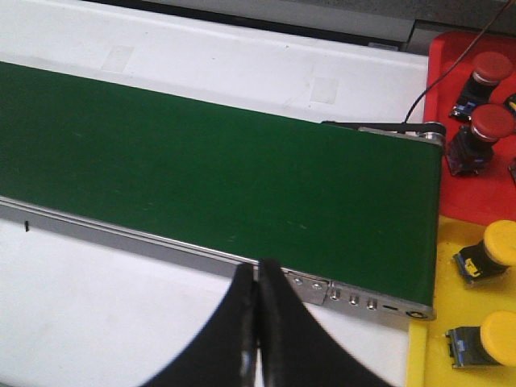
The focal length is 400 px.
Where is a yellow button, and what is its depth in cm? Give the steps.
Location: (498, 326)
Endpoints: (498, 310), (498, 361)
Apparent size = 361 - 310 = 51 px
Real size ≈ 3.4 cm
Depth = focal length * real size / apparent size = 400 * 3.4 / 51 = 26.7 cm
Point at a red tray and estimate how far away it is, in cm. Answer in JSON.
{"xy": [482, 199], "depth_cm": 40.9}
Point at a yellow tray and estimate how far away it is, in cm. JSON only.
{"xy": [461, 306], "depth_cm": 35.9}
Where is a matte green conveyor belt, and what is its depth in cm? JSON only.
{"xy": [330, 201], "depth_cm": 34.3}
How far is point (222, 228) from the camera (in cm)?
33.4
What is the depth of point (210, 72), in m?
0.52
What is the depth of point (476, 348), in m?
0.30
